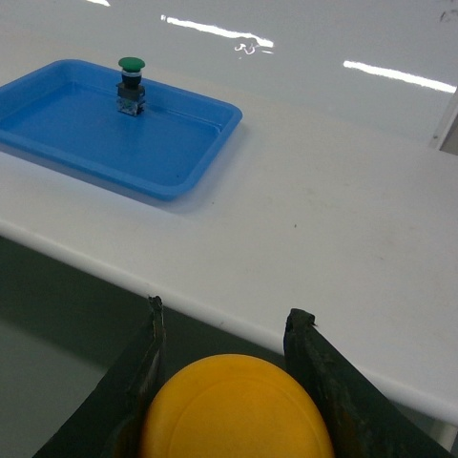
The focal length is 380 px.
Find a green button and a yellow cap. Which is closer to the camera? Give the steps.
Green button: at (131, 64), depth ≈ 53.4 cm
Yellow cap: at (231, 405), depth ≈ 6.9 cm
Comparison: 6.9 < 53.4
Closer: yellow cap
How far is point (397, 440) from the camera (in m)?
0.061
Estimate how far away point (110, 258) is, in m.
0.378
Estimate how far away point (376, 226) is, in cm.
47.1
